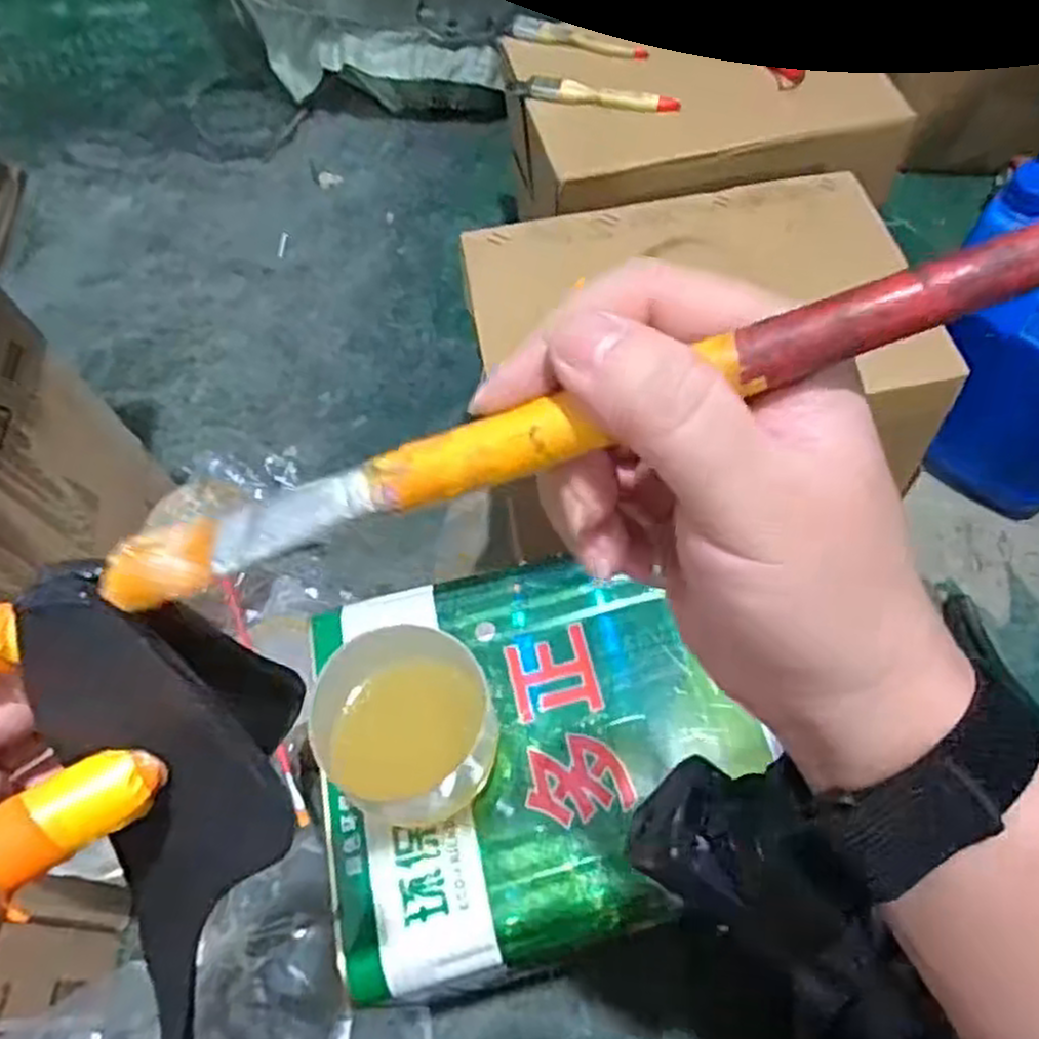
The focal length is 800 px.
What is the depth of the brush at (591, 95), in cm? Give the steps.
Edges: (508, 85), (681, 104)
Actual size across the view ≈ 16.5 cm
Apparent size = √((681 − 508)² + (104 − 85)²) = 174 px
Distance from the camera = focal length × actual size ÷ apparent size = 800 × 16.5 ÷ 174 = 75.9 cm
